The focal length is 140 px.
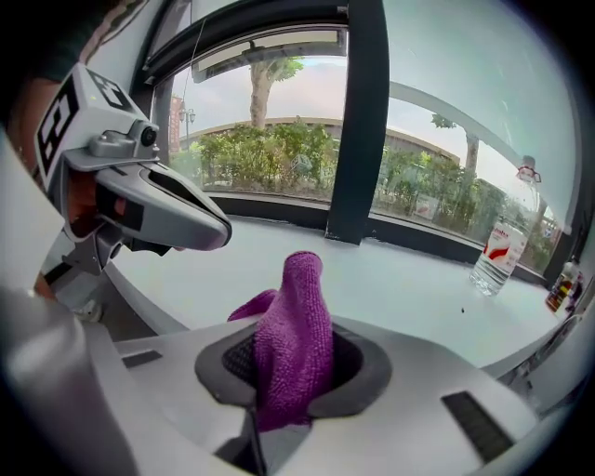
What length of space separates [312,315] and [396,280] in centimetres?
19.3

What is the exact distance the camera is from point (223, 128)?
364 millimetres

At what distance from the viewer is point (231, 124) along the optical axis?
13.90 inches

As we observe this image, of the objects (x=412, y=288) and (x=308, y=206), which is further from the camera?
(x=308, y=206)

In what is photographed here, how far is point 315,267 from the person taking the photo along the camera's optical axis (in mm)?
98

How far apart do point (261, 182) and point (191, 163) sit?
0.34 metres

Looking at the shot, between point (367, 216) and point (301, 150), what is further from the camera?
point (301, 150)

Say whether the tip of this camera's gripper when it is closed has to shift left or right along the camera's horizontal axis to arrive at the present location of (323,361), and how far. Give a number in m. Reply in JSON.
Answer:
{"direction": "right", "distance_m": 0.020}

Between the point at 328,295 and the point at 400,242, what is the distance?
0.26 m

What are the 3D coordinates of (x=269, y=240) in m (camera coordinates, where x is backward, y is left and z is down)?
(-0.270, 0.055, -0.004)

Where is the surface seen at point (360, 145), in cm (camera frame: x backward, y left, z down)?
(-20.1, -10.8, -16.6)

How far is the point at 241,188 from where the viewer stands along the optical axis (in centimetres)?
43.4

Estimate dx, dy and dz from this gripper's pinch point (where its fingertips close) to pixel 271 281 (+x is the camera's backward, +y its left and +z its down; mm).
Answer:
(-70, 27, -3)

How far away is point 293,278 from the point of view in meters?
0.10

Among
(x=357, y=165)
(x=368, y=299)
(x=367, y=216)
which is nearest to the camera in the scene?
(x=368, y=299)

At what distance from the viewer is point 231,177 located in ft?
1.41

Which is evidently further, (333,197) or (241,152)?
(241,152)

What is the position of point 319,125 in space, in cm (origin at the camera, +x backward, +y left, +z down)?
(-30.6, -5.8, -31.0)

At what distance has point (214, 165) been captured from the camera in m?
0.42

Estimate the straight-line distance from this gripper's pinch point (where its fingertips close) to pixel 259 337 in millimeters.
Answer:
42

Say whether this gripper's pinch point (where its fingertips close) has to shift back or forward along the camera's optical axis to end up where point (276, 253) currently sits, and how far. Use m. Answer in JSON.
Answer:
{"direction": "forward", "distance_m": 0.127}

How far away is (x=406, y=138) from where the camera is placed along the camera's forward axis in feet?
0.83

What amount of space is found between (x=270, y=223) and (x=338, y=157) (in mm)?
210

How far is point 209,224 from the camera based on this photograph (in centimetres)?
8.7

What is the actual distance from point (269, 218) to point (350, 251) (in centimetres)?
21.3

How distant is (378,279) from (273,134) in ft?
1.45

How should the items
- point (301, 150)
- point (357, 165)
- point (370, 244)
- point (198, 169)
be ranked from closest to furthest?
point (357, 165)
point (370, 244)
point (301, 150)
point (198, 169)
